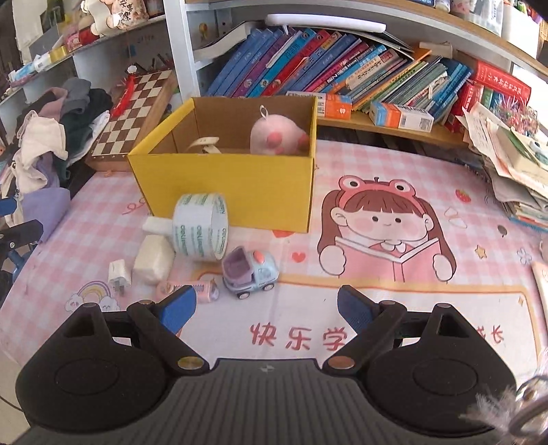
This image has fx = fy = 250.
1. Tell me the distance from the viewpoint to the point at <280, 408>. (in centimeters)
4.1 cm
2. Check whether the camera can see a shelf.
yes
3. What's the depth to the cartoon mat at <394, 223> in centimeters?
34.6 cm
